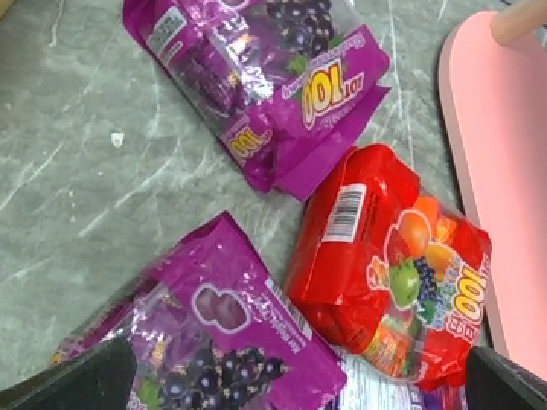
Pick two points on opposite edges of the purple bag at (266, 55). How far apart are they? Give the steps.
Actual size ≈ 13.0 cm
Edges: (192, 102), (349, 4)
Apparent size = √((349 - 192)² + (102 - 4)²) = 185 px
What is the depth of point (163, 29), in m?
0.363
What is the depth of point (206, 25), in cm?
35.5
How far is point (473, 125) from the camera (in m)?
0.538
